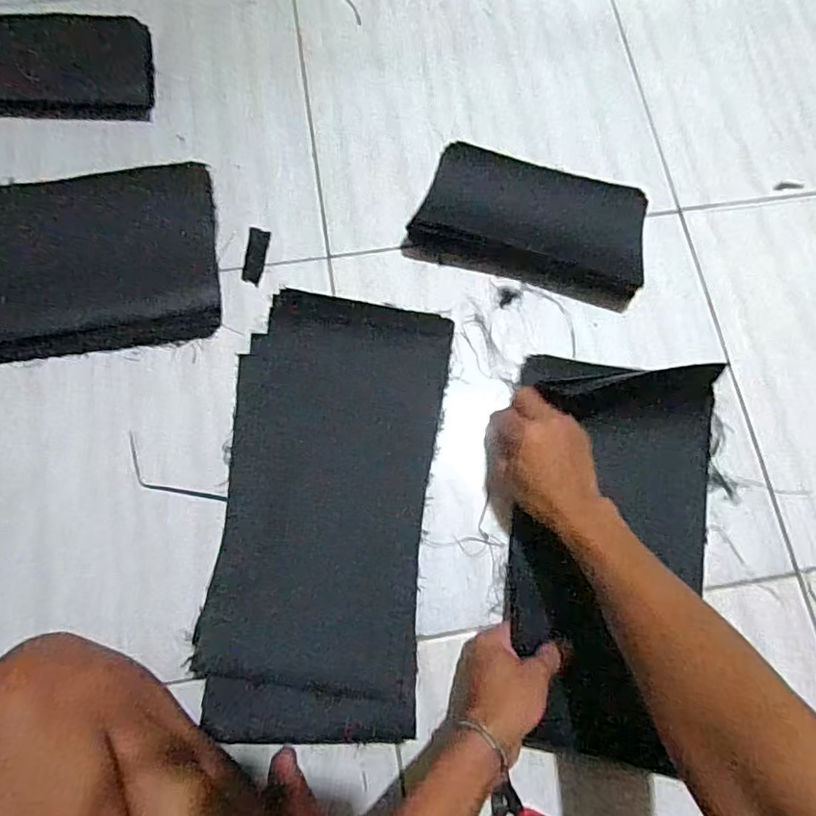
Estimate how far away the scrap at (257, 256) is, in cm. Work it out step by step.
Endpoints: (261, 229), (250, 283)
Actual span ≈ 6.1 cm
Span in the image = √((261 − 250)² + (283 − 229)²) = 55 px
Focal length ≈ 560 px
Distance from the camera = focal length × actual span ÷ span in the image = 560 × 6.1 ÷ 55 = 62.1 cm
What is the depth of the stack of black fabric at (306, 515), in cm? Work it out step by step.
Endpoints: (341, 299), (297, 743)
Actual span ≈ 42.3 cm
Span in the image = √((341 − 297)² + (743 − 299)²) = 446 px
Distance from the camera = focal length × actual span ÷ span in the image = 560 × 42.3 ÷ 446 = 53.1 cm
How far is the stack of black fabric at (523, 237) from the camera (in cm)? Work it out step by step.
Endpoints: (410, 219), (644, 279)
Actual span ≈ 26.3 cm
Span in the image = √((644 − 410)² + (279 − 219)²) = 242 px
Distance from the camera = focal length × actual span ÷ span in the image = 560 × 26.3 ÷ 242 = 60.9 cm
